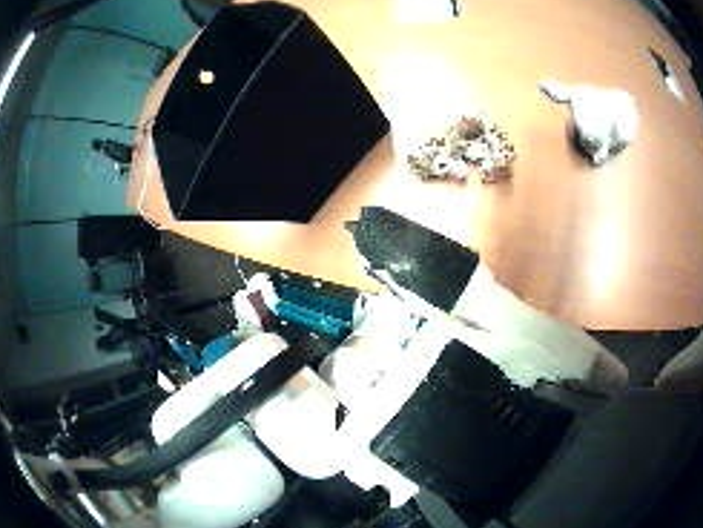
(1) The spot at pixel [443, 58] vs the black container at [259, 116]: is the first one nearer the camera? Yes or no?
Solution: no
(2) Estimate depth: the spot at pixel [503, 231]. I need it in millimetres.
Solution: Somewhere near 308mm.
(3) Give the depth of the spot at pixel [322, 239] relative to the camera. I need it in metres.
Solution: Estimated at 0.455m.
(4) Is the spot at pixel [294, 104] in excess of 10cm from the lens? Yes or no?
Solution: yes
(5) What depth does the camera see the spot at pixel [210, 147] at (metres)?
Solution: Roughly 0.172m from the viewpoint.
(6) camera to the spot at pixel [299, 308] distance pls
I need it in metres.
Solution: It's 0.563m away.
